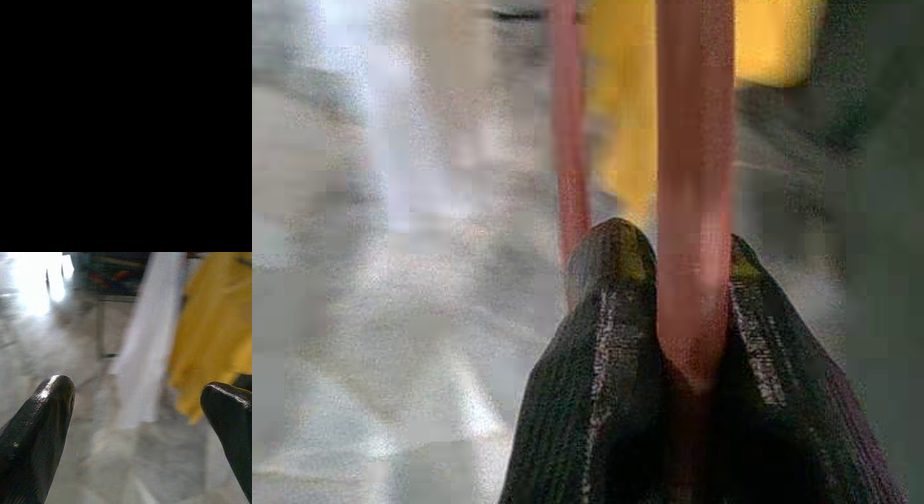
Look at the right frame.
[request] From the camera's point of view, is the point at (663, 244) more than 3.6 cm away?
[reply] yes
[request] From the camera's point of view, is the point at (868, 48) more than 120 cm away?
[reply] no
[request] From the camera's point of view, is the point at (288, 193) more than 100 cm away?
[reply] no
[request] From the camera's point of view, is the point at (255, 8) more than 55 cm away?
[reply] yes
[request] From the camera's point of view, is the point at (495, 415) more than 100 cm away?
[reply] no
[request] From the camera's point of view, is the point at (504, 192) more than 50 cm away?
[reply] yes
